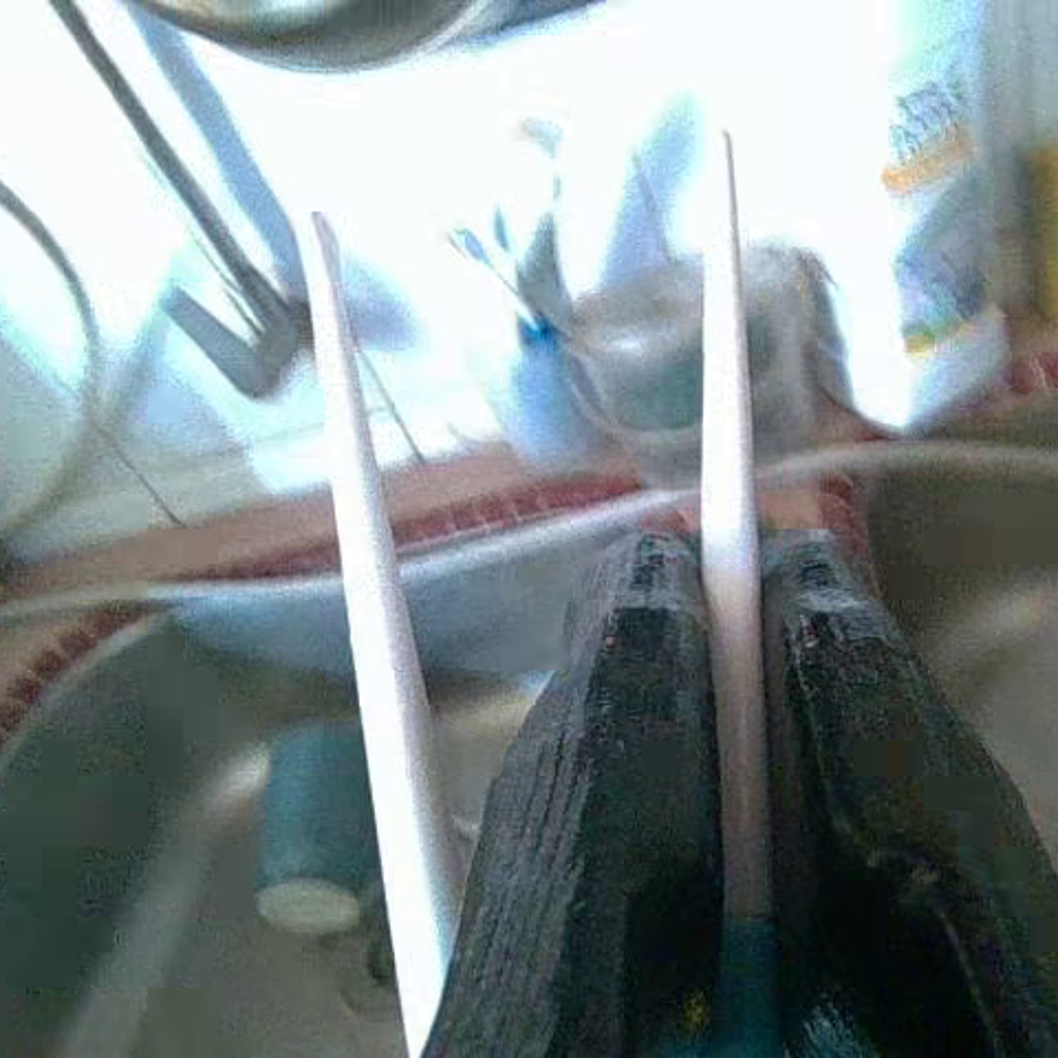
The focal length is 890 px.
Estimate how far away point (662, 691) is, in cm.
6.7
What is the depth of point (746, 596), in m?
0.086
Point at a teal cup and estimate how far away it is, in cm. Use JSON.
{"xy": [311, 827], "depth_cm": 48.3}
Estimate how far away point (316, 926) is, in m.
0.508
